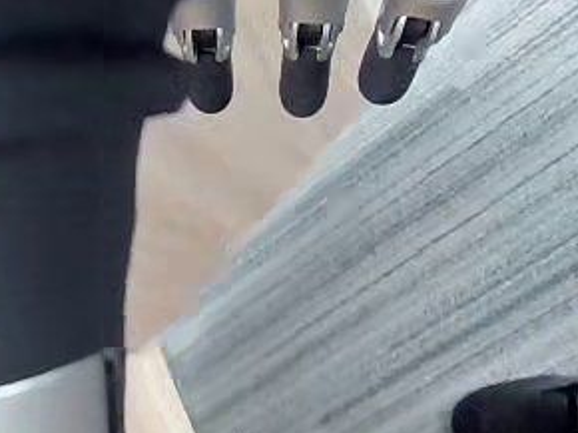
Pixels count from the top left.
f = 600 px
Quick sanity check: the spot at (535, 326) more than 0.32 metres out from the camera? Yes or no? yes
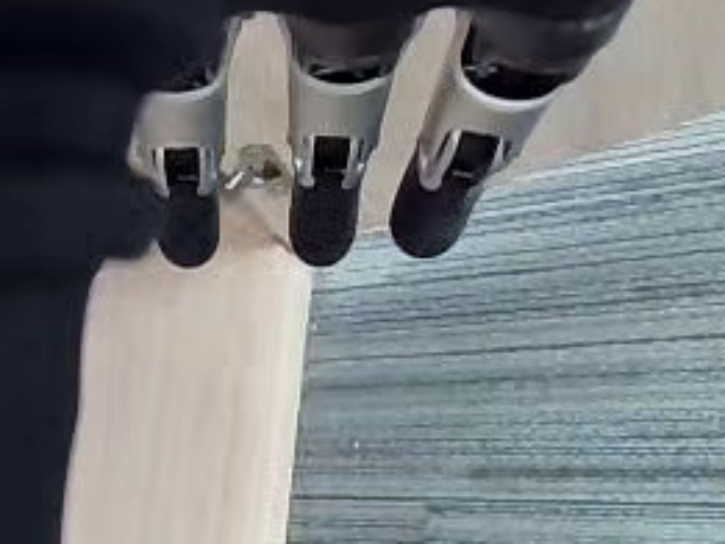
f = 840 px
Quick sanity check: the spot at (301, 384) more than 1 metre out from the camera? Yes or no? no
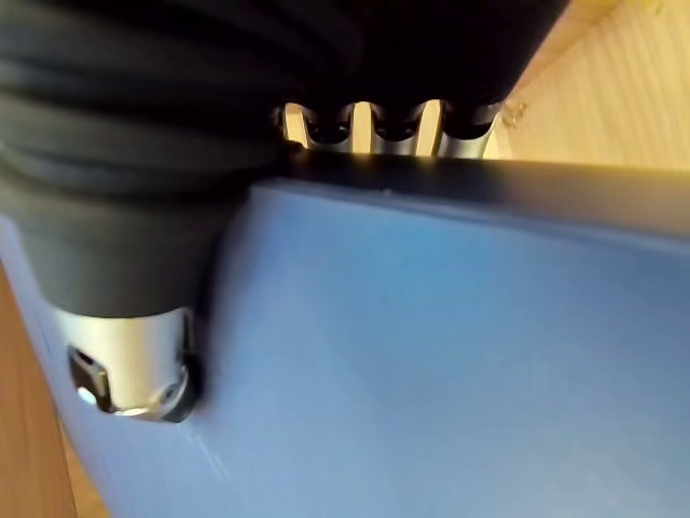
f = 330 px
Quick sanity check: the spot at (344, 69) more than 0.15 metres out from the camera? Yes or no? no
